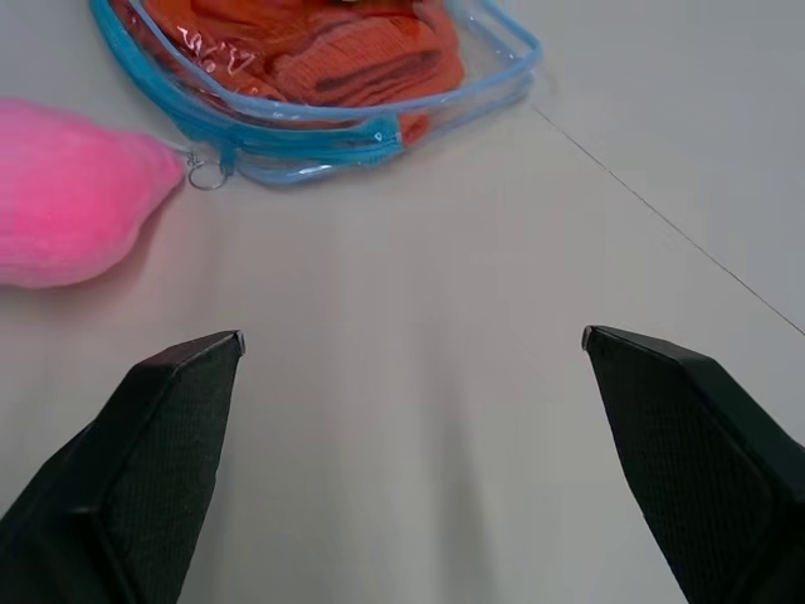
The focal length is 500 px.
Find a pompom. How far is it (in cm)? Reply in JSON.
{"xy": [71, 190], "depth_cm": 16.2}
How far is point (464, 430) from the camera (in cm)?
18.6
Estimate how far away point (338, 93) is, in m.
0.247
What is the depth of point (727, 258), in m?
0.255
